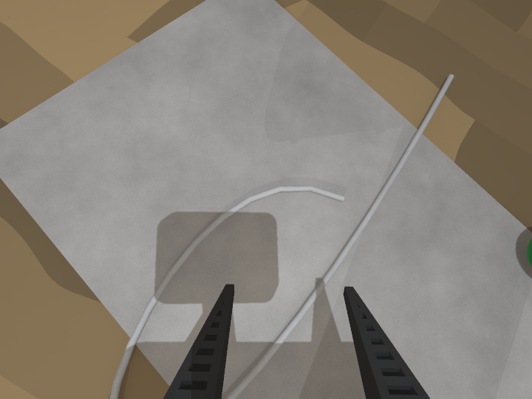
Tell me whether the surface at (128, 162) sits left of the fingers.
yep
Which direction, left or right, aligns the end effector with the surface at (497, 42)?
right
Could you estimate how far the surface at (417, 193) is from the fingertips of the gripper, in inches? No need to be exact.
About 6 in straight-line.
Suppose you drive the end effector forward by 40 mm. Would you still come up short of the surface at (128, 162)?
yep
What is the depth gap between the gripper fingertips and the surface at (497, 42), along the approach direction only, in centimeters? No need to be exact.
22 cm or so.
